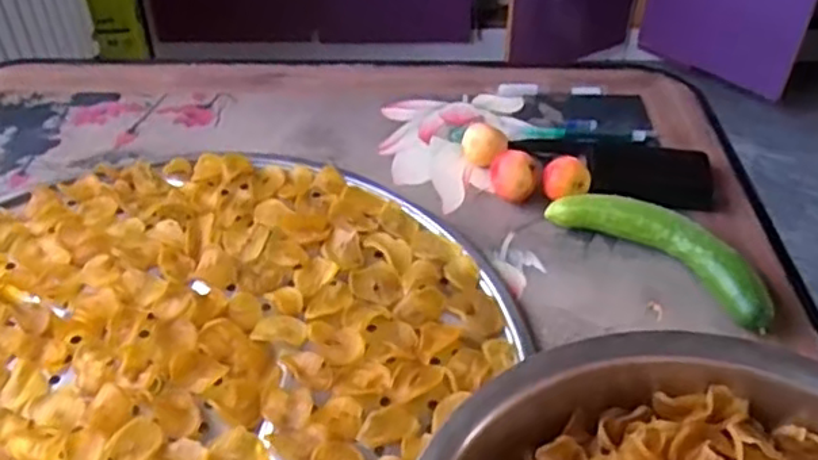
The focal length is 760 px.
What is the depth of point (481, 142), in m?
0.68
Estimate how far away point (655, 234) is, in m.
0.57
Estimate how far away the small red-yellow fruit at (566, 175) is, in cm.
65.3
